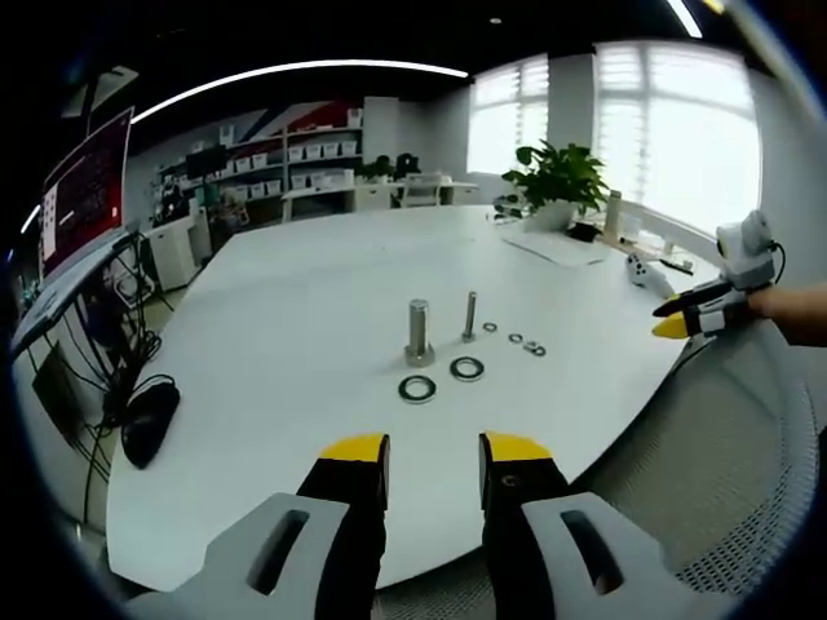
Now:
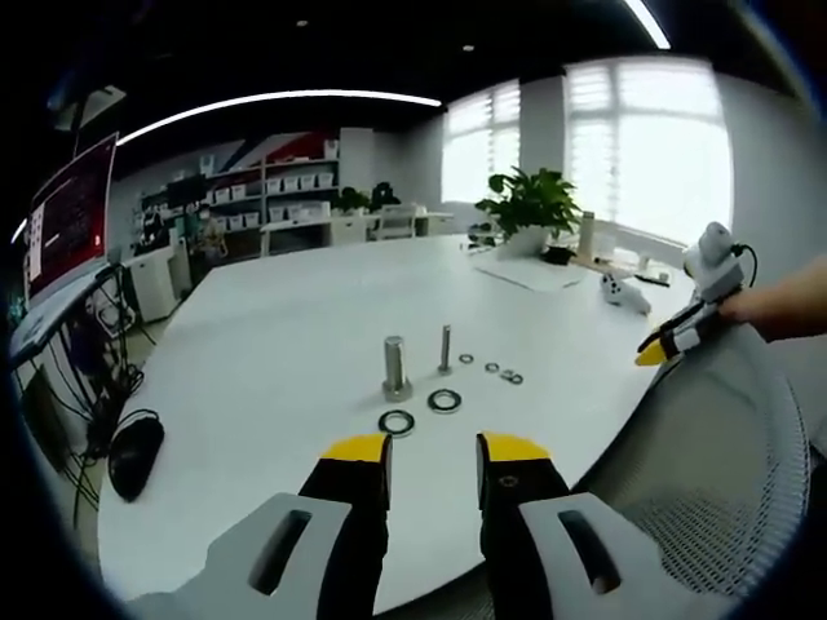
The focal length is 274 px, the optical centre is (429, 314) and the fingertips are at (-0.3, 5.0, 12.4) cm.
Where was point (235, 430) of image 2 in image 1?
[252, 396]
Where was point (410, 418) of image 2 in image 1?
[431, 384]
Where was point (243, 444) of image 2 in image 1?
[259, 410]
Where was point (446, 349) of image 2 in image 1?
[471, 316]
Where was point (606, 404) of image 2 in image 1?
[627, 384]
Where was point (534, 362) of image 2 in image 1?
[556, 336]
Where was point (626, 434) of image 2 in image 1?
[646, 414]
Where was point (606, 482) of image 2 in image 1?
[623, 461]
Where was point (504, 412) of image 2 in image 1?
[525, 385]
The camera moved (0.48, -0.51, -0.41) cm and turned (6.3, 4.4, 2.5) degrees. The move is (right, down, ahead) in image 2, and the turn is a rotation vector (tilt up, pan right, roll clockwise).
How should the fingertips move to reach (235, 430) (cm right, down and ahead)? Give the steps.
Match in image 1: (252, 396)
Lens distortion: too large to triangulate
Depth ≈ 20.9 cm
Right of the camera ≈ -19.7 cm
Down from the camera ≈ 11.9 cm
Offset = (right, down, depth) - fingertips = (-19.7, 11.9, 20.9) - (-0.3, 5.0, 12.4) = (-19.4, 6.9, 8.5) cm
Between the fingers? no
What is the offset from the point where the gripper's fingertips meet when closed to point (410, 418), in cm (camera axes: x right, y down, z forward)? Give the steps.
Match in image 1: (431, 384)
Lens distortion: small
With the camera's turn undone = (431, 384) rotated by (-6.3, -4.4, -2.5) degrees = (413, 418)
Disparity in x = 413 - 410 = 3 px, too small to triangulate
Depth ≈ 25.3 cm
Right of the camera ≈ -1.8 cm
Down from the camera ≈ 10.1 cm
Offset = (right, down, depth) - fingertips = (-1.8, 10.1, 25.3) - (-0.3, 5.0, 12.4) = (-1.5, 5.1, 12.9) cm
Between the fingers? no
